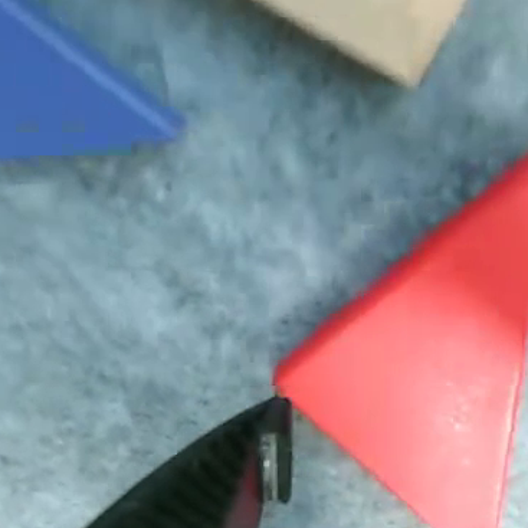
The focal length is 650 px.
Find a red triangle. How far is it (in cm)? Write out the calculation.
Location: (409, 376)
Endpoints: (325, 323), (524, 357)
Size in pixels = sqrt((524 - 325)^2 + (357 - 323)^2) = 202 px
Actual size: about 3.7 cm
Depth = focal length * actual size / size in pixels = 650 * 3.7 / 202 = 11.9 cm
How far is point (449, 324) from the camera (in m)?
0.116
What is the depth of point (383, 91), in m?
0.111
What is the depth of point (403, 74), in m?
0.103
